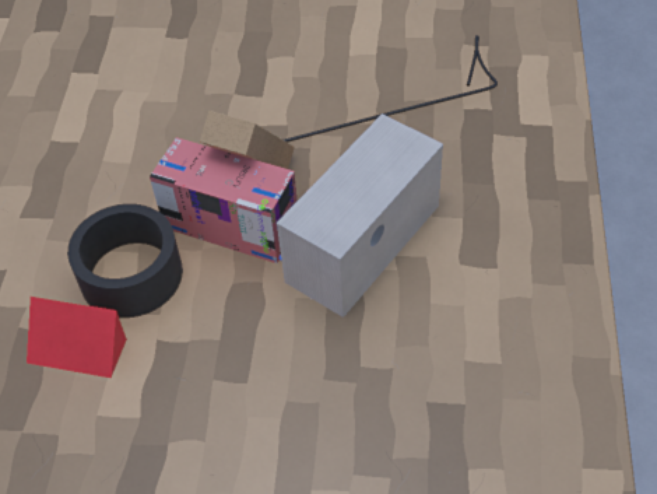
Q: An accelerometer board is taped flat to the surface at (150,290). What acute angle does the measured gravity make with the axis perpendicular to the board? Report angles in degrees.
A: Approximately 90°.
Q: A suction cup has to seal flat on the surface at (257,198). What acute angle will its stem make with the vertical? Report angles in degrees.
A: Approximately 0°.
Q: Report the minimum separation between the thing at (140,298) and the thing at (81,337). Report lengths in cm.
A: Approximately 2.0 cm.
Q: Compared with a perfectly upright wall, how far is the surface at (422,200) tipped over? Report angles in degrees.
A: Approximately 0°.
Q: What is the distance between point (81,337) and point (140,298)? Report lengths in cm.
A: Approximately 6.2 cm.
